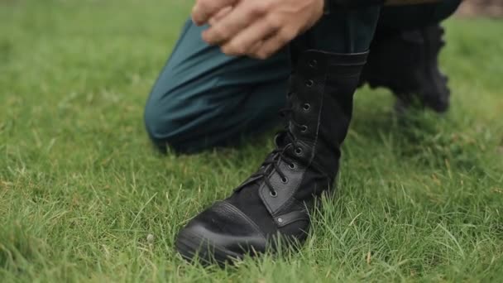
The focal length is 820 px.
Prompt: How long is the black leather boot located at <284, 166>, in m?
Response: 0.330m.

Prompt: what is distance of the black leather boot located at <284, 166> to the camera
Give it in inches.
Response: 43.2in.

